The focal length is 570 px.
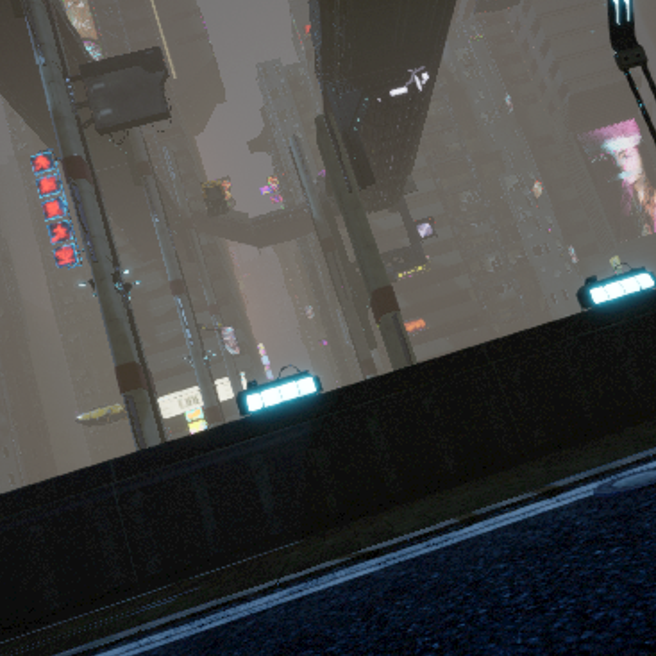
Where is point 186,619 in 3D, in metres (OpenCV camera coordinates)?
(-1.24, 2.58, 4.99)

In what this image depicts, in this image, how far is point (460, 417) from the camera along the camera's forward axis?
8620 mm

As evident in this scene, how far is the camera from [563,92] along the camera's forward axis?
223ft

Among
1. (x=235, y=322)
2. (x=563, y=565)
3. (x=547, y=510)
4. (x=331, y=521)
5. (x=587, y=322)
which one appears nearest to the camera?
(x=563, y=565)

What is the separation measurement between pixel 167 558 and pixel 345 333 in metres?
54.6

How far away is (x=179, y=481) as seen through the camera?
845 cm

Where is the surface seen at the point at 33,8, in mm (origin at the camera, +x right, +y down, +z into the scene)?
(-12461, -13540, 26288)

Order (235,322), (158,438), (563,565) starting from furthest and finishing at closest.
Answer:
(235,322)
(158,438)
(563,565)

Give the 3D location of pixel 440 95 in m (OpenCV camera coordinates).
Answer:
(13.66, -27.57, 69.63)

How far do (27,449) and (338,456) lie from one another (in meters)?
71.9

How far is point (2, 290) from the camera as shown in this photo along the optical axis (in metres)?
74.4

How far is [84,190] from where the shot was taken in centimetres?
2428

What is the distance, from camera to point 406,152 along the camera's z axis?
32.0 meters

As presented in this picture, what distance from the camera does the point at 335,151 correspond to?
24.4 m

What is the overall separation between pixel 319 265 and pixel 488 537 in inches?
2593

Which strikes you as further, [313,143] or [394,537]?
[313,143]

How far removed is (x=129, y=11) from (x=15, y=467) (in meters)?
55.1

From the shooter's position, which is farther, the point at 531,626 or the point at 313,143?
the point at 313,143

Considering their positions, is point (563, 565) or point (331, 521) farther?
point (331, 521)

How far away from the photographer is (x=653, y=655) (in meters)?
1.62

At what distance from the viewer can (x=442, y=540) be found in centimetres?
457

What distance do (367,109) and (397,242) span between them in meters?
38.6

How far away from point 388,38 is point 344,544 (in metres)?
23.6
